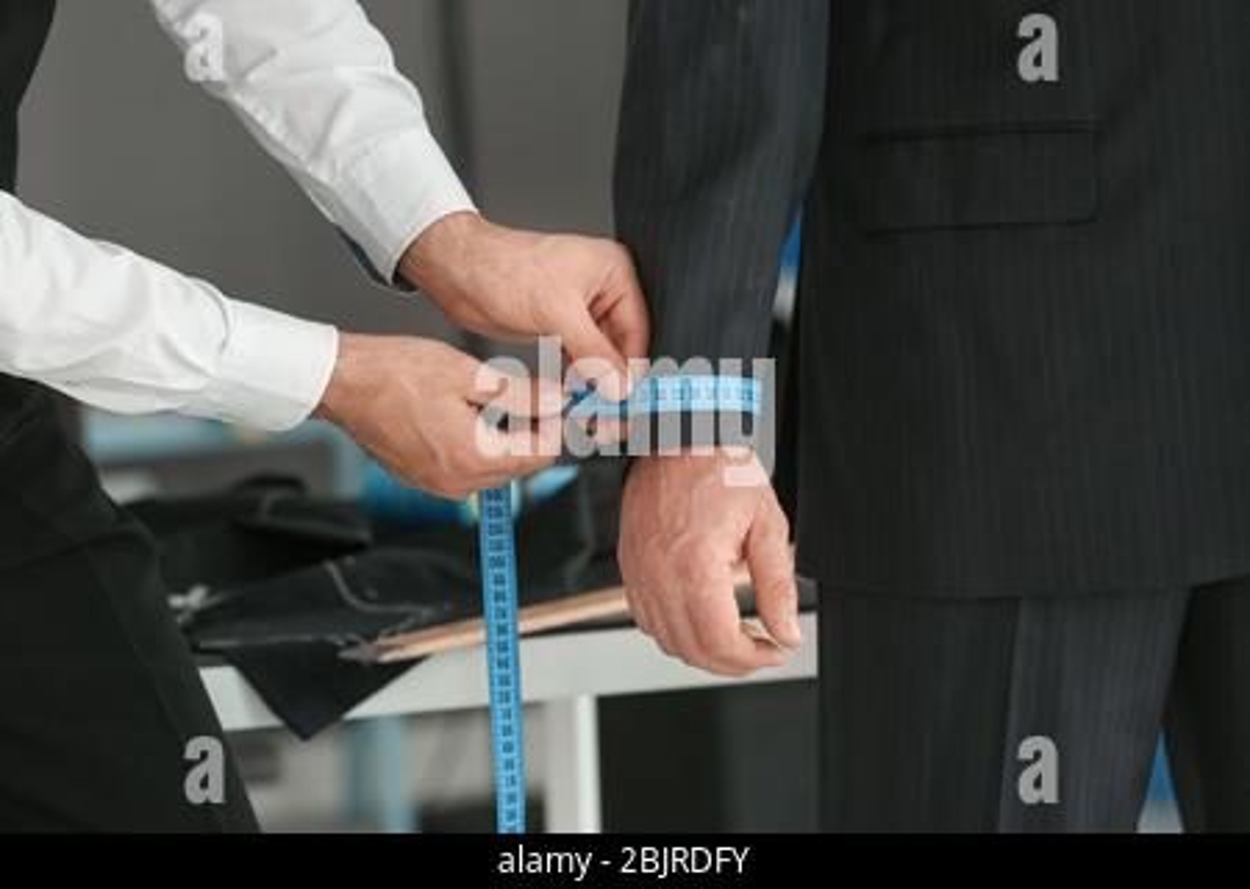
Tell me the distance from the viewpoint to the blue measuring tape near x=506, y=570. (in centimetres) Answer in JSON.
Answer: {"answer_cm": 257.7}
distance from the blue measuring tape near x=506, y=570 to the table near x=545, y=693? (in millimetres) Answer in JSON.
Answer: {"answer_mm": 693}
